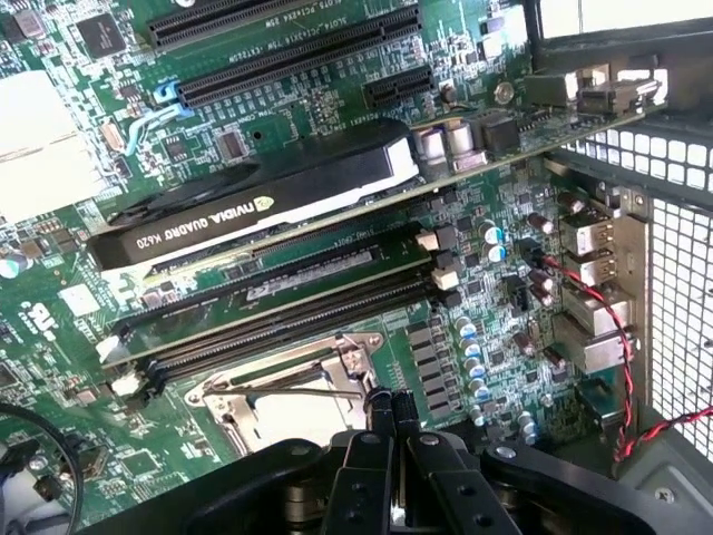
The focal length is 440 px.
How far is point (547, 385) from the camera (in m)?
0.243
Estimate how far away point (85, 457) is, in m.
0.217
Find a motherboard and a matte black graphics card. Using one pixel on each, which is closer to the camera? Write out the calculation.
Motherboard: at (162, 333), depth: about 17.5 cm
Matte black graphics card: at (320, 175), depth: about 10.9 cm
Depths: 10.9 < 17.5
Answer: matte black graphics card
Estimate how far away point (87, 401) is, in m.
0.207
